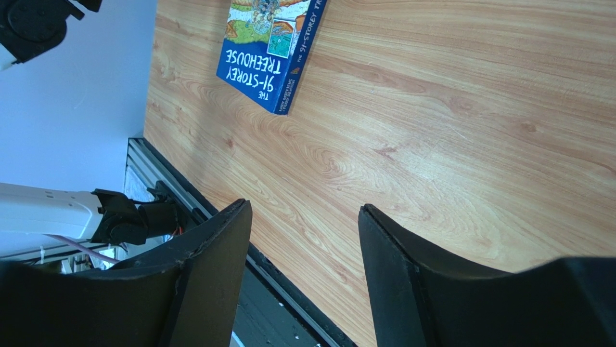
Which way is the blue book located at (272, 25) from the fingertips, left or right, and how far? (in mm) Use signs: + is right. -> -36
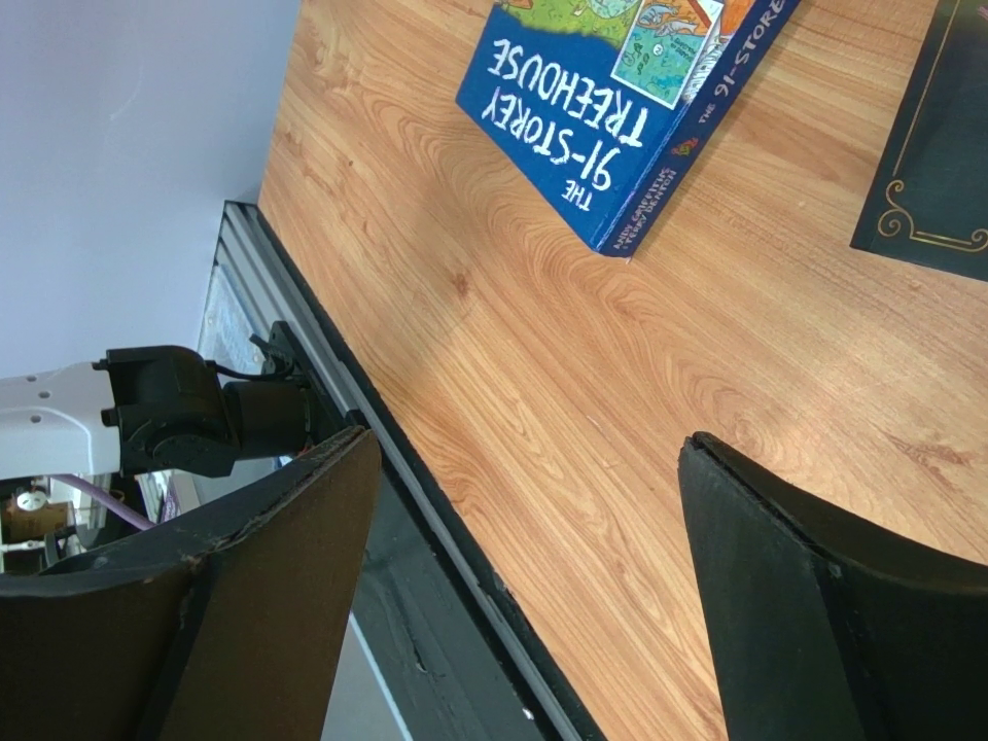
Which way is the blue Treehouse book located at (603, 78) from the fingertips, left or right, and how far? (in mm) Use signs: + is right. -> +33
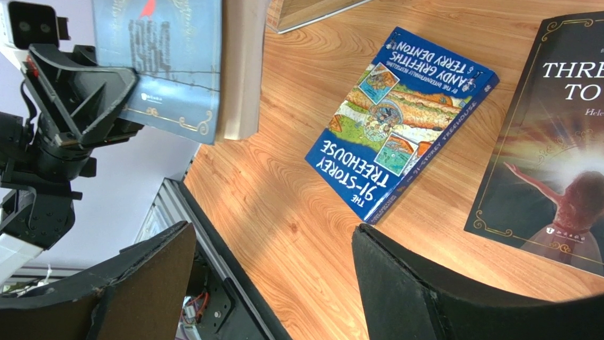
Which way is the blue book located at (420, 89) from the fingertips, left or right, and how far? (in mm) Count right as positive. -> +163
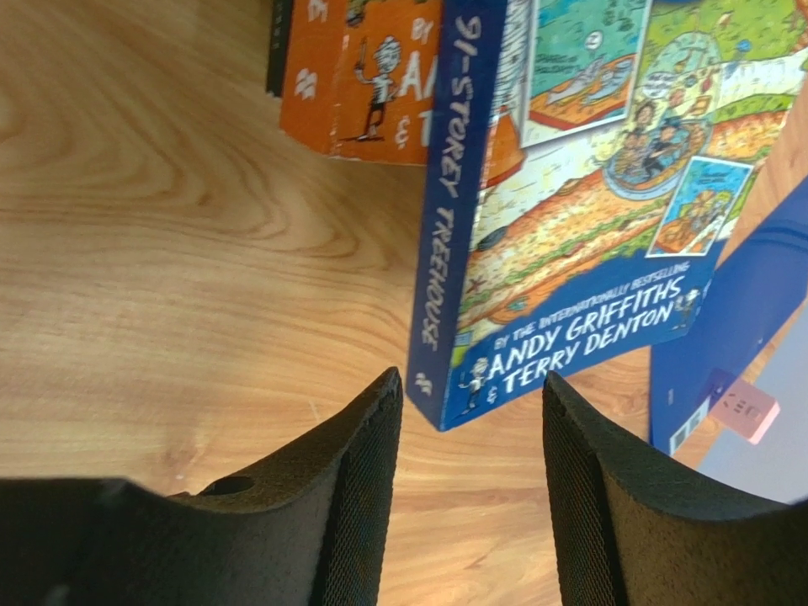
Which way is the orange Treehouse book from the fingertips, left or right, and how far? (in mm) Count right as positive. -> -19
